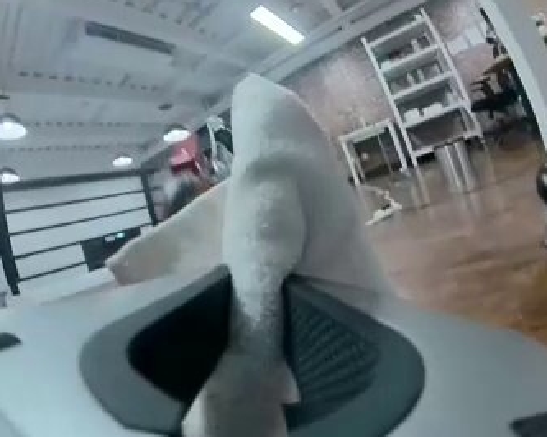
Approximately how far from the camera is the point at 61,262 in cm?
182.0

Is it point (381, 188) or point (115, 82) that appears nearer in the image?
point (381, 188)

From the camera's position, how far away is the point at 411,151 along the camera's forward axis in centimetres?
321.3

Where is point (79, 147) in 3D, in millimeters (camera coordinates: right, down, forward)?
(-5645, -1744, 5838)

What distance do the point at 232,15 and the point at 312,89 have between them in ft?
6.570

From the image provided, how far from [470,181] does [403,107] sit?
258.2cm

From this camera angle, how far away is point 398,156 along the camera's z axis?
373.9 centimetres

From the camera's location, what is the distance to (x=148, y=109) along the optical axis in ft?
16.749

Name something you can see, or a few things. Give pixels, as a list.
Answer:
- pinched cloth [266,211]

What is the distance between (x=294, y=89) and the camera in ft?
14.165

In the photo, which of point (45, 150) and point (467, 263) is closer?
point (467, 263)

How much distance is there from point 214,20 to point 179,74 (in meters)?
1.335

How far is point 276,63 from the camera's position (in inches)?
162.50

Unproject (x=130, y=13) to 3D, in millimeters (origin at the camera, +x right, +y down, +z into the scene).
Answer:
(-1760, -2351, 2024)

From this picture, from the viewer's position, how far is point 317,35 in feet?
11.324

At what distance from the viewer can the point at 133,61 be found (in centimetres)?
276.1

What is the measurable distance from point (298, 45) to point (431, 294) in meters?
4.399

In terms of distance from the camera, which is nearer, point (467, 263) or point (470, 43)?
point (467, 263)
